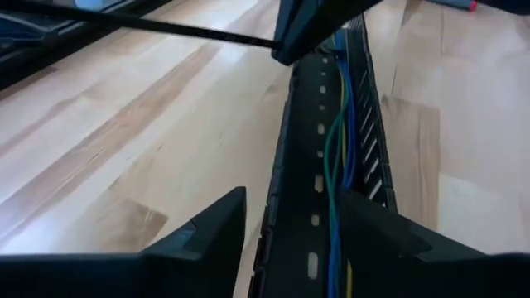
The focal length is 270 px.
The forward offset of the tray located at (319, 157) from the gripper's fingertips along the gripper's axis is 0.048 m.
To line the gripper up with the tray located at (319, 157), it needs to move 0.020 m to the right.
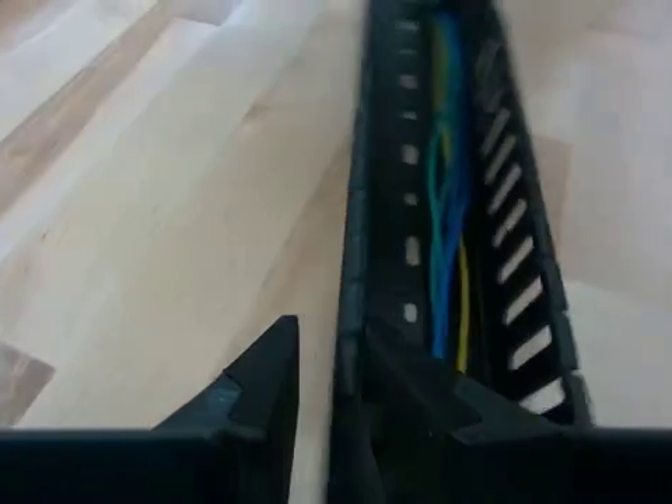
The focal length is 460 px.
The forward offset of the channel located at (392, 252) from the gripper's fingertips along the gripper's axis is 0.053 m.
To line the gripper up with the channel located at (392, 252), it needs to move 0.027 m to the right.
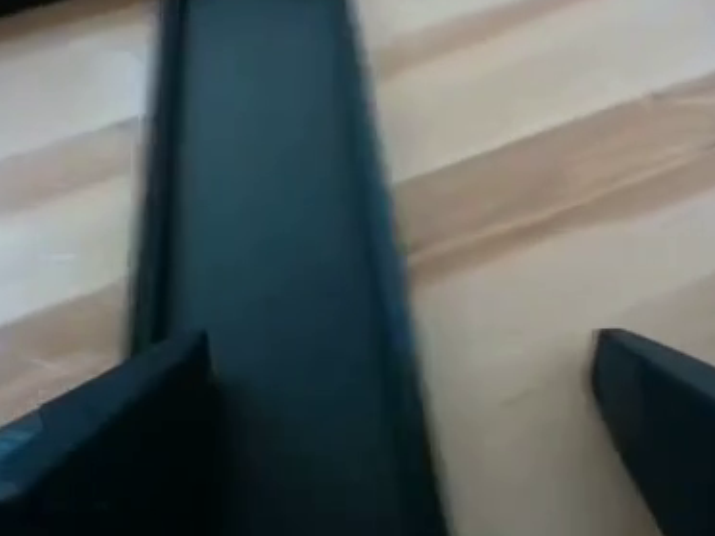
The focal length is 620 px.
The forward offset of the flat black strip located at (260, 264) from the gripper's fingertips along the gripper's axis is 0.025 m.
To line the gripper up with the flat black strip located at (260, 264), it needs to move 0.029 m to the left.
